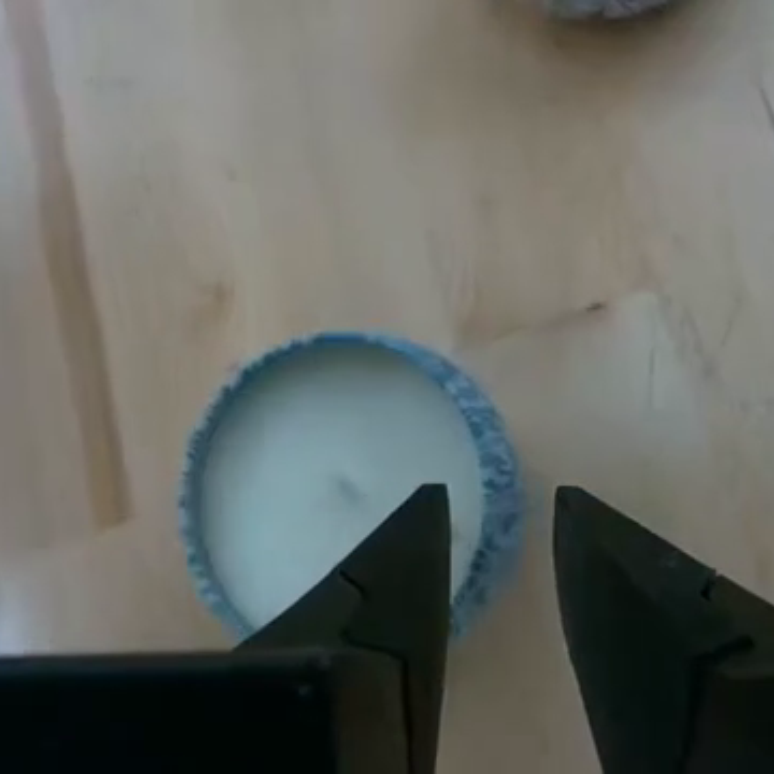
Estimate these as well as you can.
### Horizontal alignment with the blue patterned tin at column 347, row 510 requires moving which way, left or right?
left

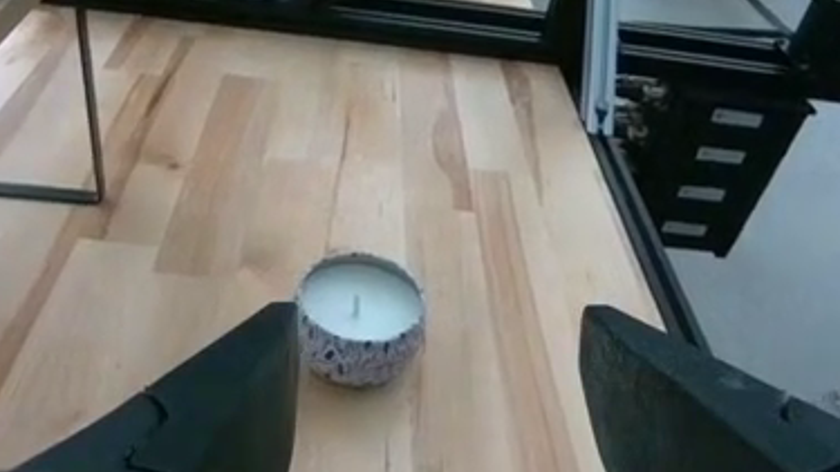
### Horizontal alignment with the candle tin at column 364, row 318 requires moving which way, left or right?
left

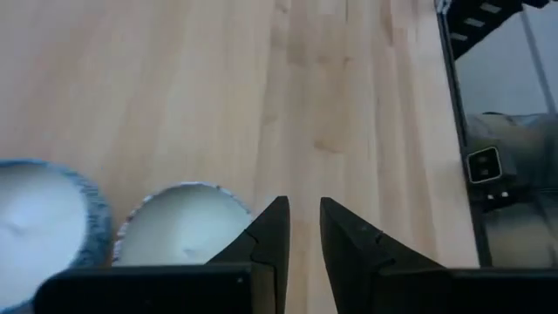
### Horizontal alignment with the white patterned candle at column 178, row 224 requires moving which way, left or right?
left

